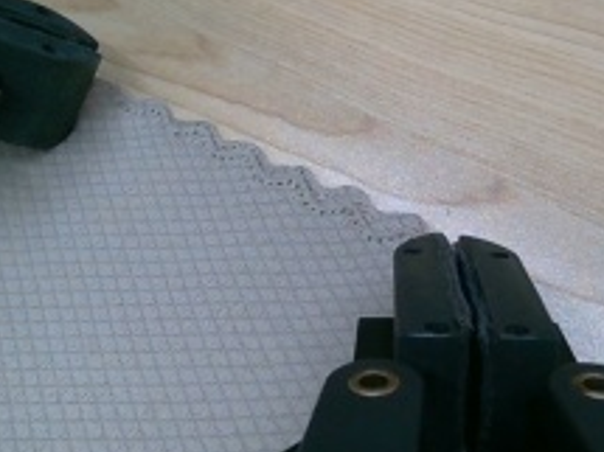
Check whether the distance from the camera to the spot at x=602, y=203 is below 300 mm. Write 1 for yes and 0 for no.
1
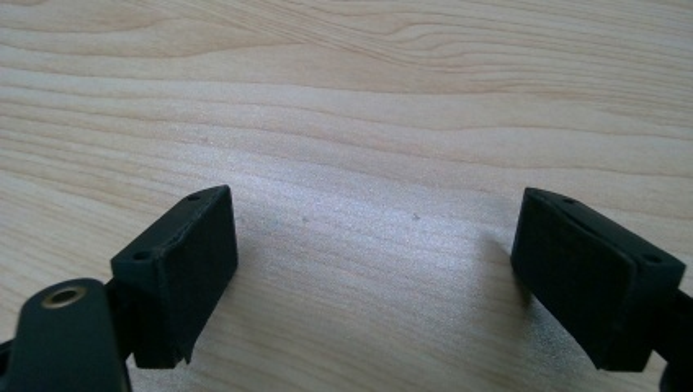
Check whether the distance from the camera to the spot at x=201, y=111 is below 80 mm. Write 1 for yes and 0 for no.
0
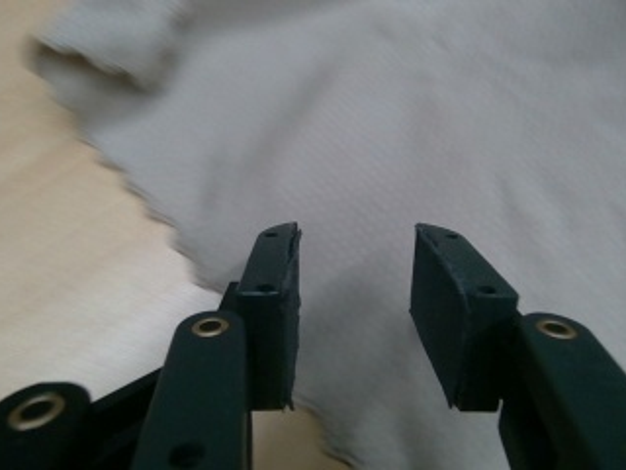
Check whether the distance from the camera to the spot at x=10, y=69 is below 70 mm. Write 1 for yes and 0 for no.
0
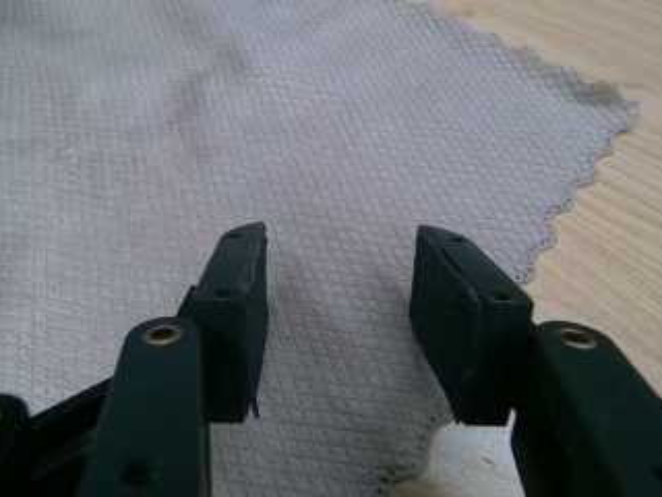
Check whether the distance from the camera to the spot at x=149, y=342 is below 100 mm. Write 1 for yes and 0 for no.
1
